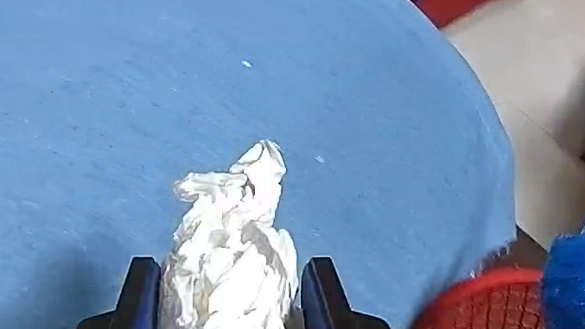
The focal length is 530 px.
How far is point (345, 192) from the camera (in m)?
0.29
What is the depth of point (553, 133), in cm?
95.1
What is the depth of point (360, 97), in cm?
34.3
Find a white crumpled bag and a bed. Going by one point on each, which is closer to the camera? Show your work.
White crumpled bag: pixel (232, 306), depth ≈ 10.6 cm
Bed: pixel (54, 98), depth ≈ 30.3 cm
Compare the depths: 10.6 < 30.3
Answer: white crumpled bag
